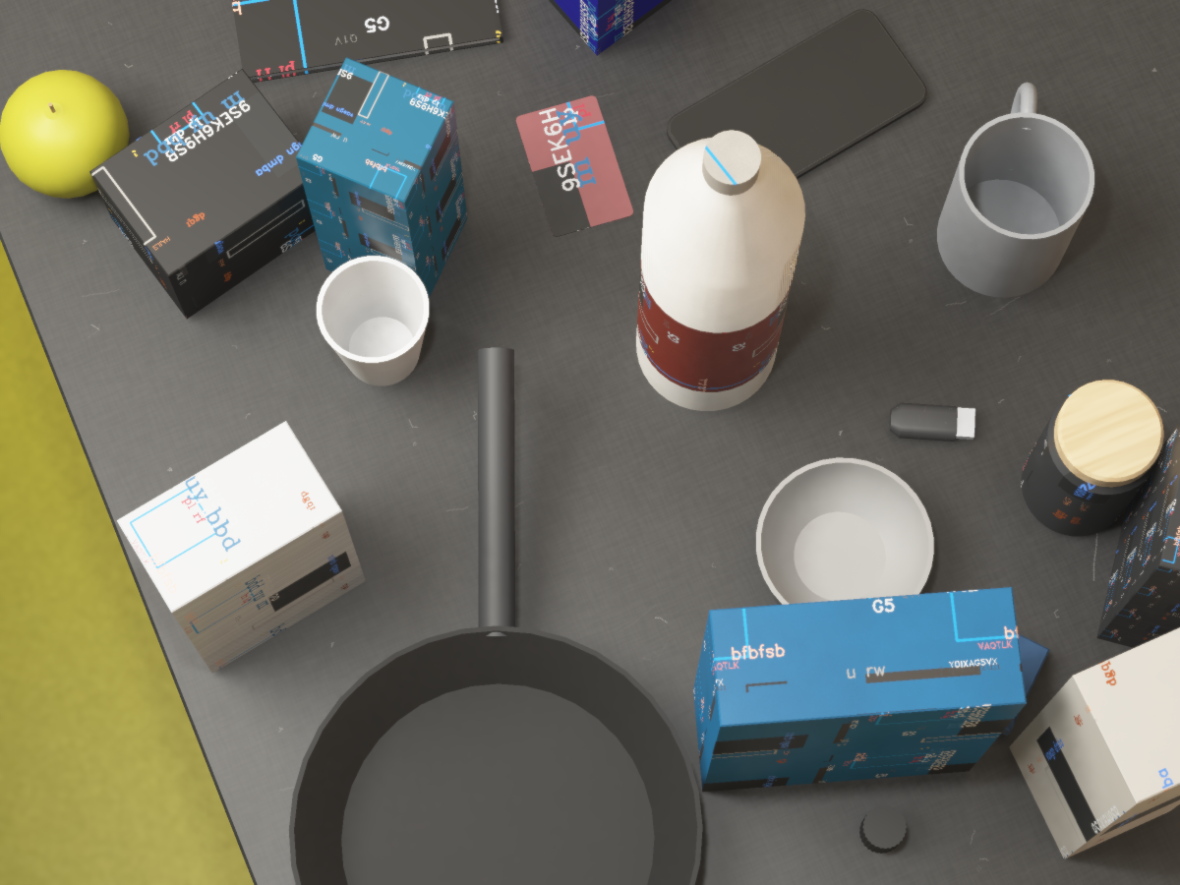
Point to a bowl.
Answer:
(844, 534)

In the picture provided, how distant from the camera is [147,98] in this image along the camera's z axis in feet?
5.762

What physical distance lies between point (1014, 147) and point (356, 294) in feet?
1.364

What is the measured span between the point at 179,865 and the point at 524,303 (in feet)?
3.269

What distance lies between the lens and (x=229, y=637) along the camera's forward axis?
1.602 metres

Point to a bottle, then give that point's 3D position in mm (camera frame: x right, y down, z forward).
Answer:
(716, 269), at (68, -93, 1467)

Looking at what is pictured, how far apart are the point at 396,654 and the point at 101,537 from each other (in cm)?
106.1

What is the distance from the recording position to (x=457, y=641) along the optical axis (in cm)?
161.7

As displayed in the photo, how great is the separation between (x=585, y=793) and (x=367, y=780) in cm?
13.1

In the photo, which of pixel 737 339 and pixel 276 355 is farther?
pixel 276 355

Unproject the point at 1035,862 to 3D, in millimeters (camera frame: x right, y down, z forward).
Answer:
(265, 250, 1622)

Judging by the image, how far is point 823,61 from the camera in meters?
1.756

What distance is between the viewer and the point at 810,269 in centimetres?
172.5

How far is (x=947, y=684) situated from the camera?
1425mm

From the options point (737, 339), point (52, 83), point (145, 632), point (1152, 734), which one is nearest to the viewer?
point (1152, 734)

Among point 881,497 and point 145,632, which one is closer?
point 881,497

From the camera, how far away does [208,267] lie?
5.470ft

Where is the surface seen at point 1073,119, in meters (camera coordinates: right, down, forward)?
(0.311, -0.208, 1.754)

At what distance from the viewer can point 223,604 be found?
153.3 cm
